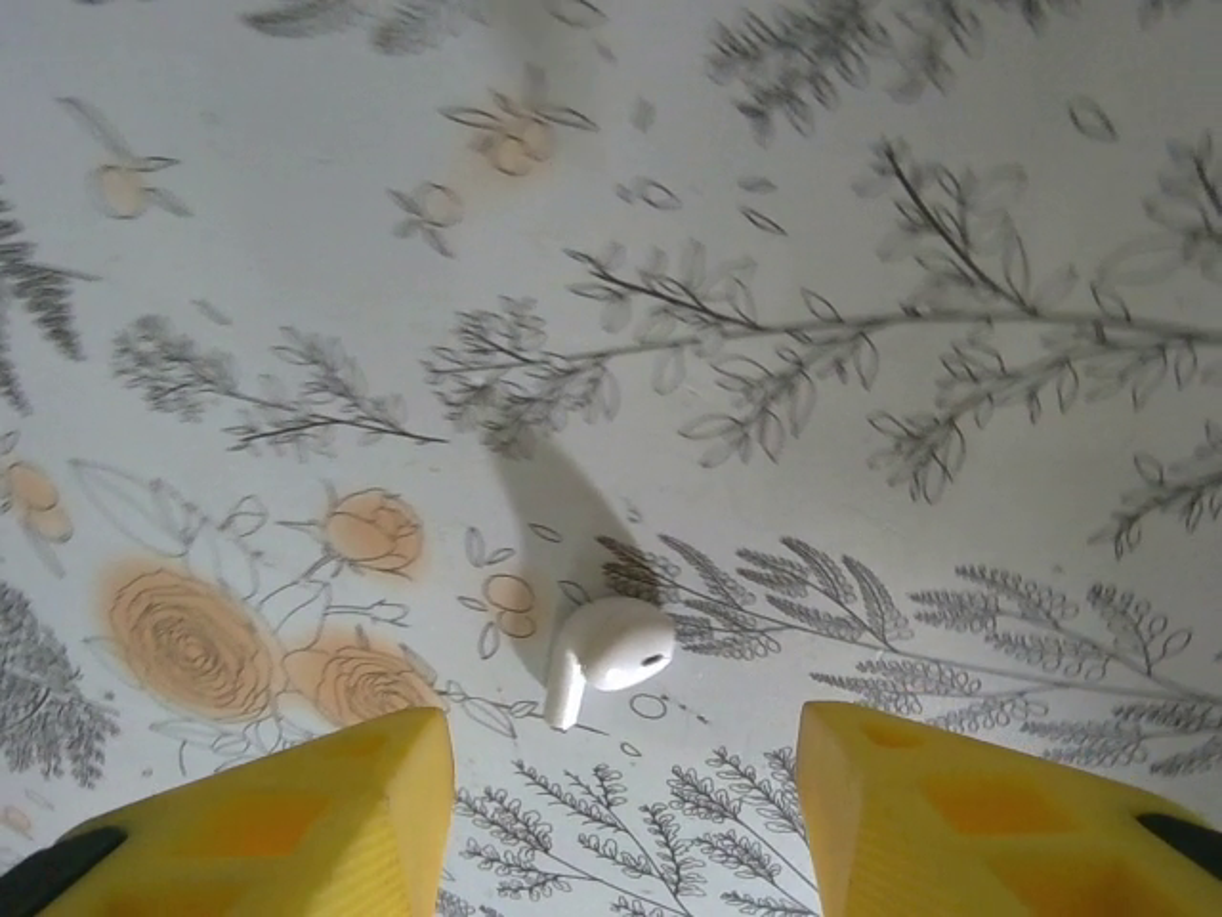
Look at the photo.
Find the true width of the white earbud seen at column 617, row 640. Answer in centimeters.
1.4 cm, roughly.

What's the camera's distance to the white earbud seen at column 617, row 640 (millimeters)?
Depth: 115 mm.

